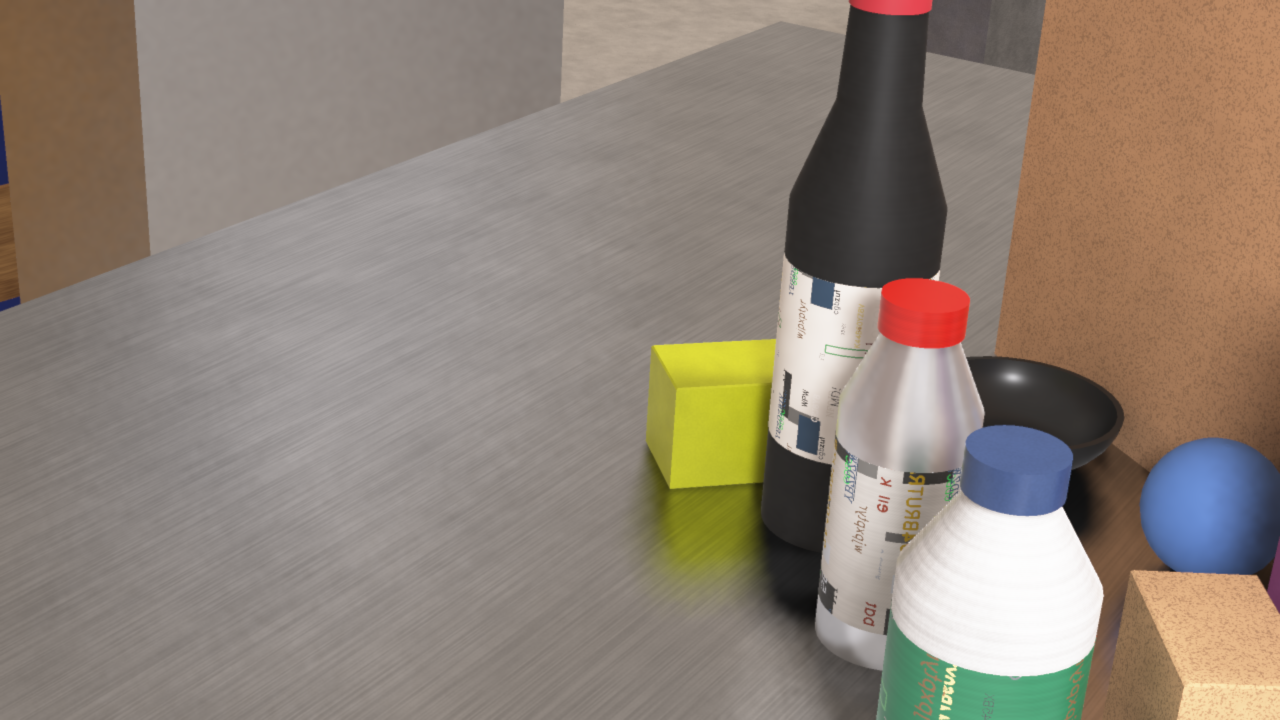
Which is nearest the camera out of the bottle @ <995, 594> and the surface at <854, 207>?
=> the bottle @ <995, 594>
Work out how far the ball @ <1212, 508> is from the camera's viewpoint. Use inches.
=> 27.3in
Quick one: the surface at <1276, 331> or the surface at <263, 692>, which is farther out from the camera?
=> the surface at <1276, 331>
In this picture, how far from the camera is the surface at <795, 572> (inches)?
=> 28.2in
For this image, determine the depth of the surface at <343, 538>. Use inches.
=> 28.5in
